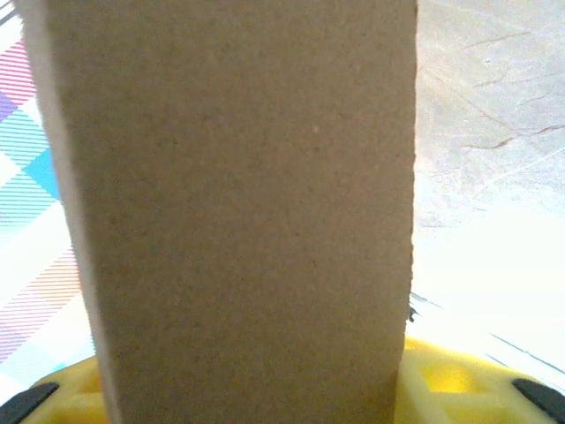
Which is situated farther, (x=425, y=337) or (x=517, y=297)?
(x=425, y=337)

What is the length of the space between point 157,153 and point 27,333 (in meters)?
0.920

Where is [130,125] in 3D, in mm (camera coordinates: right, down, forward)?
(-20, -12, 47)

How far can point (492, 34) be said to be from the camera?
121 millimetres

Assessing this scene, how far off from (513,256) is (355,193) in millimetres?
205

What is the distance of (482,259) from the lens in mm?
245

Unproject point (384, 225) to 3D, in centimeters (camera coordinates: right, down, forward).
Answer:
(2.0, 0.2, 6.4)

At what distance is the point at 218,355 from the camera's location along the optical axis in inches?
2.18

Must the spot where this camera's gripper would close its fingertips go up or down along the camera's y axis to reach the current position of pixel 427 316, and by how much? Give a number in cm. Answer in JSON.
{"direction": "down", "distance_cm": 10.7}

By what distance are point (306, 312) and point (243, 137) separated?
31 mm

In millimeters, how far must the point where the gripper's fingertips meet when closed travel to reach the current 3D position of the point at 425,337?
495

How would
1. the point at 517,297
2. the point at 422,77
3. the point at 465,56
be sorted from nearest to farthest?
the point at 465,56 → the point at 422,77 → the point at 517,297

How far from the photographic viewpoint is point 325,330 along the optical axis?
0.202 ft

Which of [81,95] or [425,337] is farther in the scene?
[425,337]

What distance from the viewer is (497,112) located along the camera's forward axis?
0.469 ft

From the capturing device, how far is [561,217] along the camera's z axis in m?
0.160

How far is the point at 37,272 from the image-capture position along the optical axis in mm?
738

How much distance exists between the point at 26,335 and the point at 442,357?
92.6cm

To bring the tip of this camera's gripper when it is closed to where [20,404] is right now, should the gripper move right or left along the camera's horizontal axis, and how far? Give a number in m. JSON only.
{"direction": "left", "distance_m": 0.045}

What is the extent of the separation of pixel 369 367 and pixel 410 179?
0.036m

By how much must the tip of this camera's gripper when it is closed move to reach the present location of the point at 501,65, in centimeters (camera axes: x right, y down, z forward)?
(8.1, -8.9, 3.4)

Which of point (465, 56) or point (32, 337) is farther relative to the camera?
point (32, 337)

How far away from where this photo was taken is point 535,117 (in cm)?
13.2

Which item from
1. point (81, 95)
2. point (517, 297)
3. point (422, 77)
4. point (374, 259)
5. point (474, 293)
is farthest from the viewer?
point (474, 293)

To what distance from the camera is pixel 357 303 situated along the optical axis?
2.50 inches

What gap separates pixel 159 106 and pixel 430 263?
0.335m

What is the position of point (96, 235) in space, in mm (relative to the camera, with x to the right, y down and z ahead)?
(-25, 3, 47)
